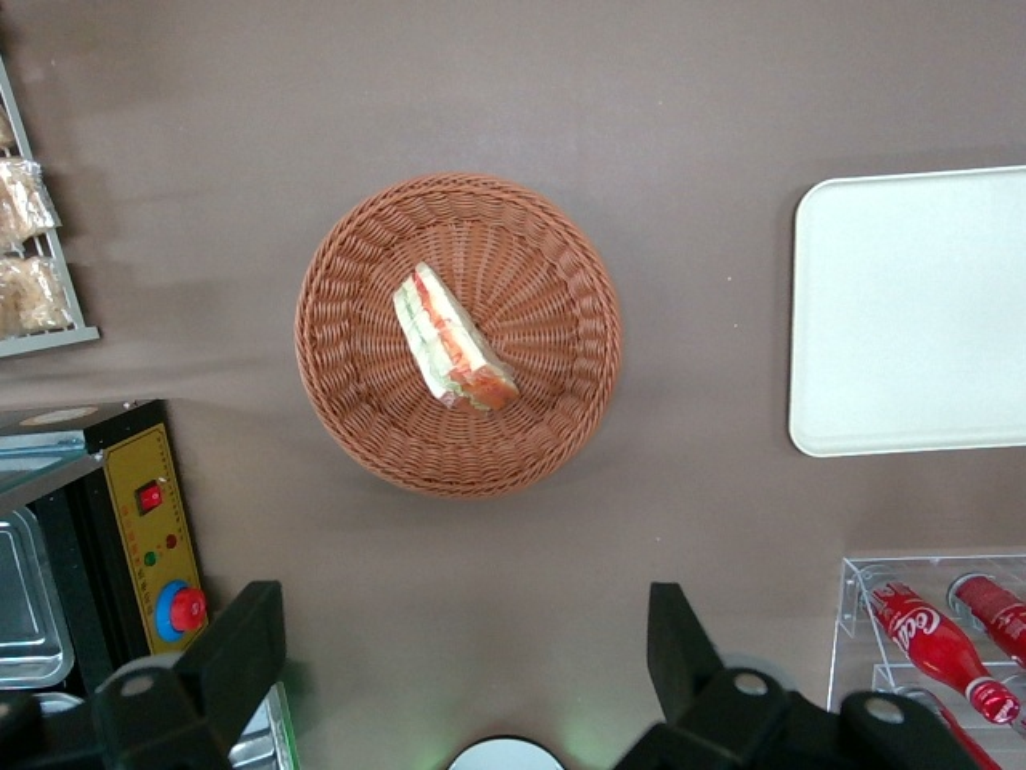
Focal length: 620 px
Operator: Could you tell me the width of the sandwich? Reply in plain English.
Robot: Somewhere near 5.6 cm.
Operator: Give your best guess for how wide the basket is. Reply in plain English.
Robot: The basket: about 29.0 cm.
Operator: How far is the basket from where the picture was taken? Reply in plain English.
Robot: It's 56.7 cm away.
Operator: From the camera's point of view, which is nearer: the tray or the sandwich? Reply in plain English.
Robot: The sandwich, it seems.
